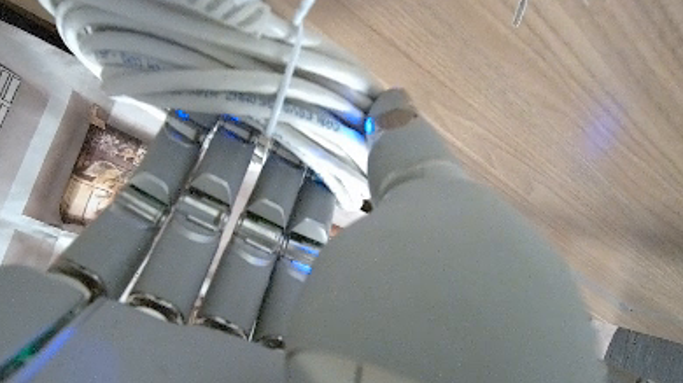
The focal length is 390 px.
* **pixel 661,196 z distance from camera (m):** 0.32
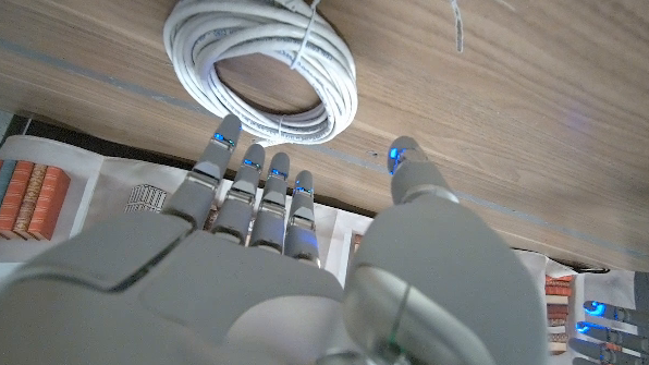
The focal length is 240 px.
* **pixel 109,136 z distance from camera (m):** 0.43
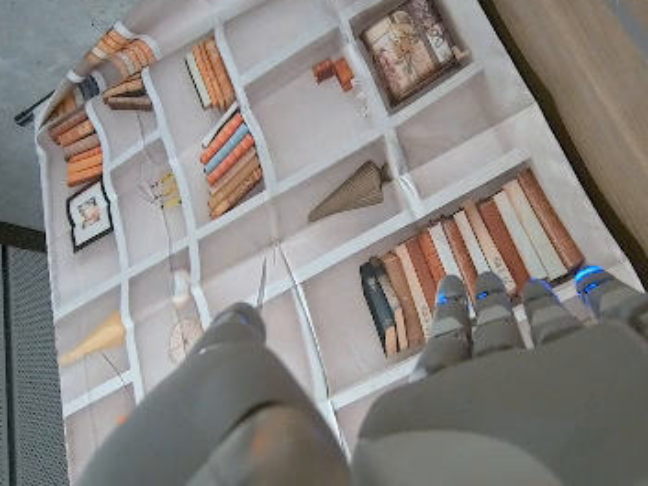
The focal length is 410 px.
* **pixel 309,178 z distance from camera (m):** 0.64
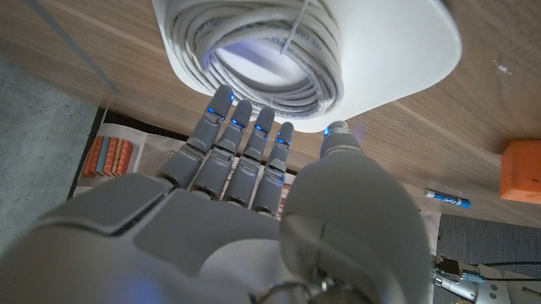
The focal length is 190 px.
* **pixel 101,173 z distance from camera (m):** 0.54
